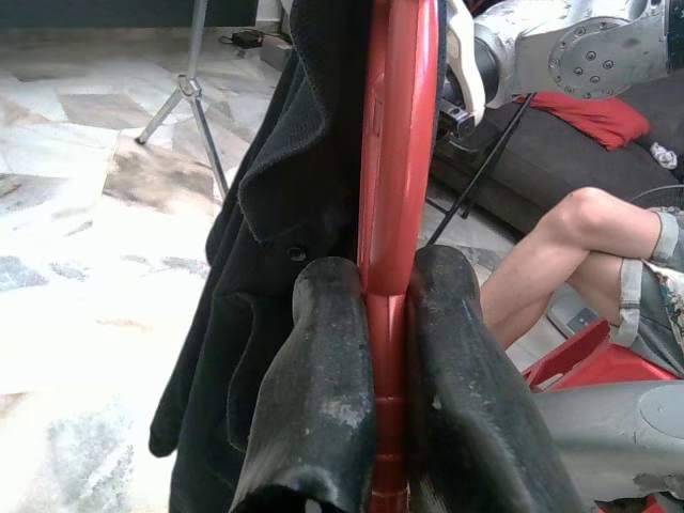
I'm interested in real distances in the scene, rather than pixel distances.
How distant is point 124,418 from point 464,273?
0.929m

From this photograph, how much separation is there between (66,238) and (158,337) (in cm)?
39.9

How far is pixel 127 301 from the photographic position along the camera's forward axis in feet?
3.376

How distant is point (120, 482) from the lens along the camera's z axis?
755 mm

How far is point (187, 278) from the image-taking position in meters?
1.145

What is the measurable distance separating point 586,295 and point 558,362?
28.8 centimetres

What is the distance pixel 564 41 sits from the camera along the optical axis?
272mm

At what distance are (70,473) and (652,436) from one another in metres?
0.859

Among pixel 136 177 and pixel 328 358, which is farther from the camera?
pixel 136 177

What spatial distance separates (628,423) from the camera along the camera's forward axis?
361 mm

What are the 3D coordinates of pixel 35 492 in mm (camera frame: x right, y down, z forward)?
(-509, 394, 713)

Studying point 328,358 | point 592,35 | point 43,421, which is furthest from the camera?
point 43,421

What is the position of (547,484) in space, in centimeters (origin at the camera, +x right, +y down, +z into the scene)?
(2.8, 3.1, 5.8)

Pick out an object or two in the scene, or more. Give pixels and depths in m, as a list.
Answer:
- red bar (391, 161): 0.074 m

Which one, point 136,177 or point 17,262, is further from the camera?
point 136,177

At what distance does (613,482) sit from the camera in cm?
36.2

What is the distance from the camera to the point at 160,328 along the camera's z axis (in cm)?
100.5

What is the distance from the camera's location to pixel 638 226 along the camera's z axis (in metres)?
0.749
